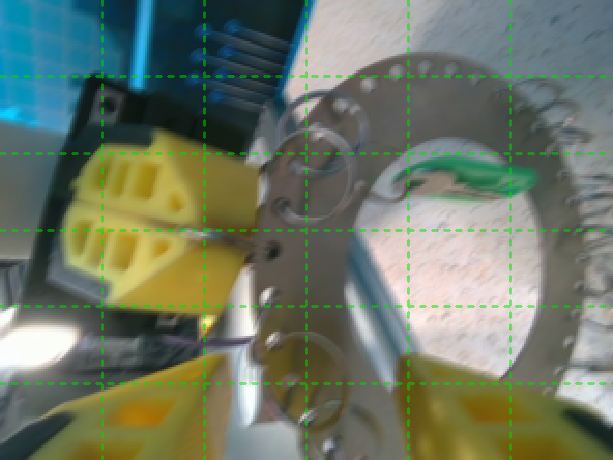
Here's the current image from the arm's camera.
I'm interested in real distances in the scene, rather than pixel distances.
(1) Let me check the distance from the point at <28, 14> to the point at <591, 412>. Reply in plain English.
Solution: About 67.8 centimeters apart.
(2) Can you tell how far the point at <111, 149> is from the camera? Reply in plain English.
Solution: Maybe 10.9 centimeters.
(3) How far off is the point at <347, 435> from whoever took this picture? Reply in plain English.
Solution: It's about 9.9 centimeters away.
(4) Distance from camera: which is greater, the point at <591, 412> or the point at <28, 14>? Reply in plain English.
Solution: The more distant is the point at <28, 14>.
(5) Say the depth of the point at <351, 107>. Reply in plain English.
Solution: It's 10.2 centimeters away.
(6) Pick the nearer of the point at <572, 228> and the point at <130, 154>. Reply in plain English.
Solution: Pretty sure it's the point at <130, 154>.
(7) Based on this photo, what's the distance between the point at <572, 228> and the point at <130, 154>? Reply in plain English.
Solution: Looks like 17.2 centimeters.
